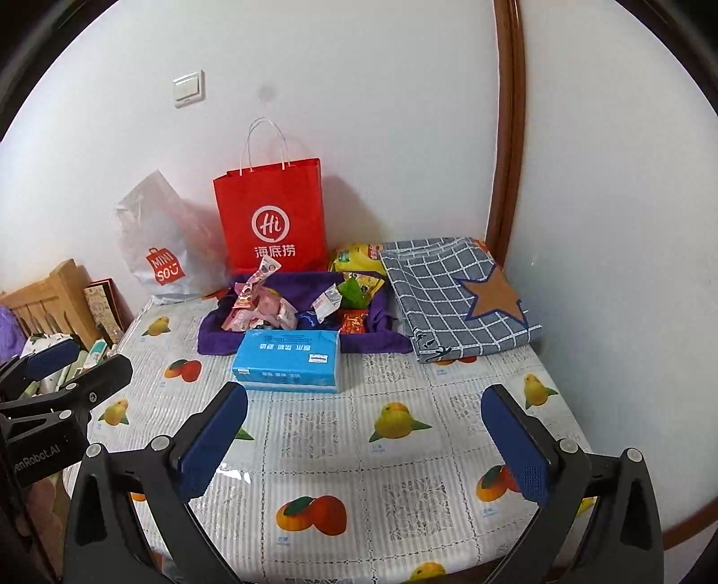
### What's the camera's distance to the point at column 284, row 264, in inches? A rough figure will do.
24

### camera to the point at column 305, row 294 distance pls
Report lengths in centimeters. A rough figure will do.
60

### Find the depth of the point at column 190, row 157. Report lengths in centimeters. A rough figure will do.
52

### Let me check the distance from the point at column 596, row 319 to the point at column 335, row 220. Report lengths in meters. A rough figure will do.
0.64

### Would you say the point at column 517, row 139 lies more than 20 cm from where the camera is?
yes

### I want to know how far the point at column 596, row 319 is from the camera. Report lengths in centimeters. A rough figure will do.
40

